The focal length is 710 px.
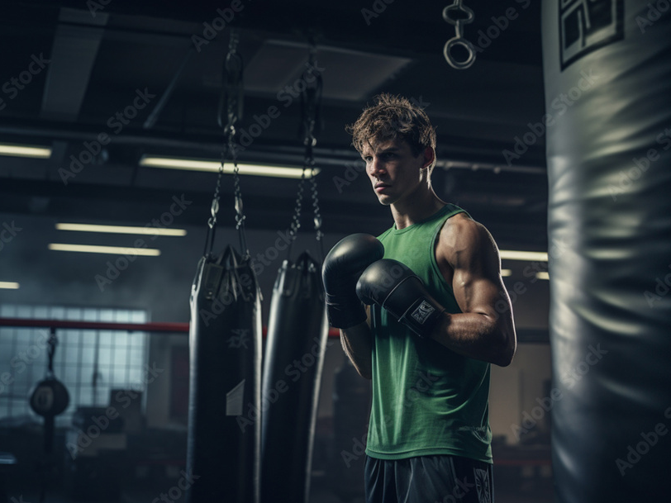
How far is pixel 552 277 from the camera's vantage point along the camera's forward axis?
1.36 meters

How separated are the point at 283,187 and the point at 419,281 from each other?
28.1 feet

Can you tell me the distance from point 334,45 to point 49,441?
323cm

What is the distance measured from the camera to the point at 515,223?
793 cm

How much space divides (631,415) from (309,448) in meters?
1.78

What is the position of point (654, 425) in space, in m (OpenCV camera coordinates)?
(0.49, 0.27, 1.11)

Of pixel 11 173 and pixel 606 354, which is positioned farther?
pixel 11 173

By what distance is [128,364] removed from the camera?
38.1ft

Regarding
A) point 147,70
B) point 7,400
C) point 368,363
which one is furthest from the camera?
point 7,400

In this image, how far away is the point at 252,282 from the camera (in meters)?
2.53

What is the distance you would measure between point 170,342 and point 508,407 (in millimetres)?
5743

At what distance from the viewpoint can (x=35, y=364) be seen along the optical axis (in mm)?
11701

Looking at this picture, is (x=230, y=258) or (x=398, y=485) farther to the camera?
(x=230, y=258)

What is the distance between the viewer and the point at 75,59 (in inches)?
205

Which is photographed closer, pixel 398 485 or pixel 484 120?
pixel 398 485

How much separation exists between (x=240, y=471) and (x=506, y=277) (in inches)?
396

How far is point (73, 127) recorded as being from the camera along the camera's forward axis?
4.91 metres

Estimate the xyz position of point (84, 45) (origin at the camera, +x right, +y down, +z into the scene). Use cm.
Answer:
(-174, -144, 491)

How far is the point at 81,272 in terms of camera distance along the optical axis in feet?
38.8

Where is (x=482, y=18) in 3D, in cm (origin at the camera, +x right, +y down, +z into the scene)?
(88, -141, 430)

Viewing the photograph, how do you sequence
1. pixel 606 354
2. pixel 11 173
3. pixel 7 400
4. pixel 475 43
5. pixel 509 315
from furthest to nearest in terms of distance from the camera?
pixel 7 400, pixel 11 173, pixel 475 43, pixel 509 315, pixel 606 354

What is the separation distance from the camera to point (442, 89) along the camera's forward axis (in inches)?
251

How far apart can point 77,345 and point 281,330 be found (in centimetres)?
988
